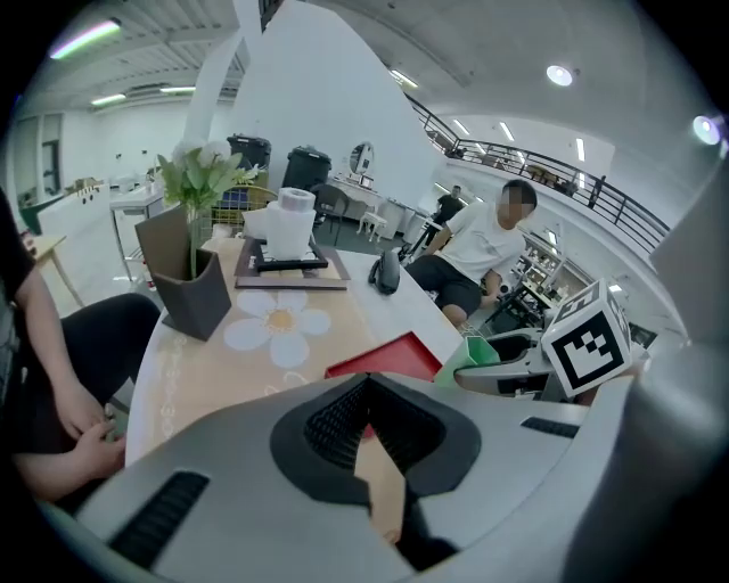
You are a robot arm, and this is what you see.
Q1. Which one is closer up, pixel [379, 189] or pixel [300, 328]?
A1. Pixel [300, 328]

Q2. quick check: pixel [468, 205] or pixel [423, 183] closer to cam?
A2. Pixel [468, 205]

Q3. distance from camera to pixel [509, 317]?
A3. Approximately 7.0 ft

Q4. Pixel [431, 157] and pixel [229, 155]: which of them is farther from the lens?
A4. Pixel [431, 157]

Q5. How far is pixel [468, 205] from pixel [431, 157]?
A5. Approximately 10.4 ft

